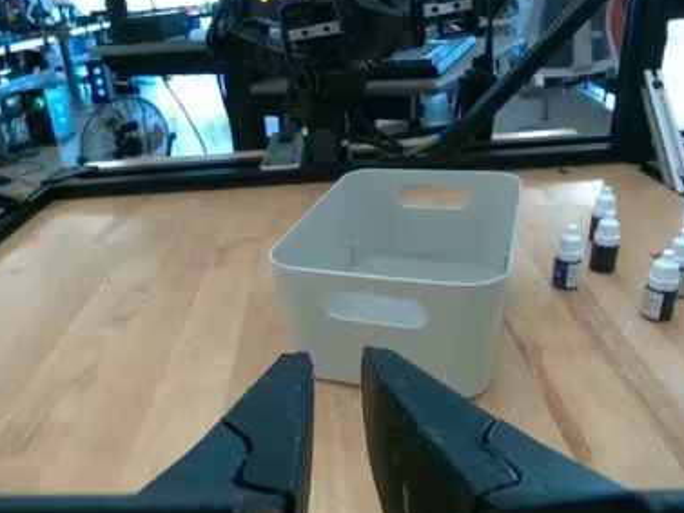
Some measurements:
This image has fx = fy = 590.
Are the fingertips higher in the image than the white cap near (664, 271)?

No.

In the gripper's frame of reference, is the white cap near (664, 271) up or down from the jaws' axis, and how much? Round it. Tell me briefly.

Go 8 centimetres down.

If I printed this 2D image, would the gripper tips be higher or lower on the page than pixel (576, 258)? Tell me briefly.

The gripper tips are lower in the 2D image.

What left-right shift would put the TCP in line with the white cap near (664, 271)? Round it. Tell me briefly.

Close to 25 centimetres right.

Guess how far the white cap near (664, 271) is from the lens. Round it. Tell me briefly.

39 centimetres from the camera.

